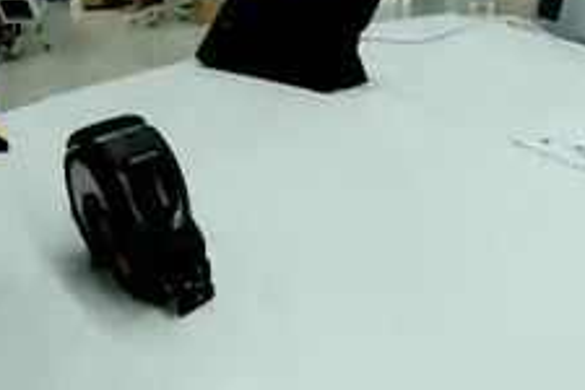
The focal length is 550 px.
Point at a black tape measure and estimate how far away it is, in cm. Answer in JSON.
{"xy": [128, 193], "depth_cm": 26.8}
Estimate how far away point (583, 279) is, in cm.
29.4
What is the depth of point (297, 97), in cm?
58.1
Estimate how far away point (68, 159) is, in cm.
30.0
